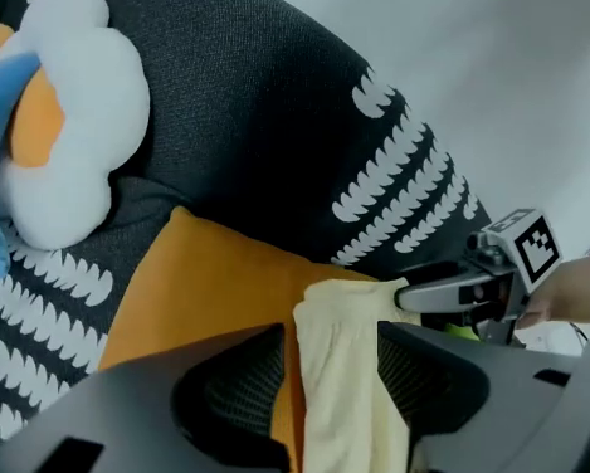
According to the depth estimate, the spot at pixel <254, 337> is 8.1 cm from the camera.
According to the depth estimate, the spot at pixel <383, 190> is 23.2 cm from the camera.
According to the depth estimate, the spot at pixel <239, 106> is 18.1 cm from the camera.
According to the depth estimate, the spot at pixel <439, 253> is 30.1 cm from the camera.
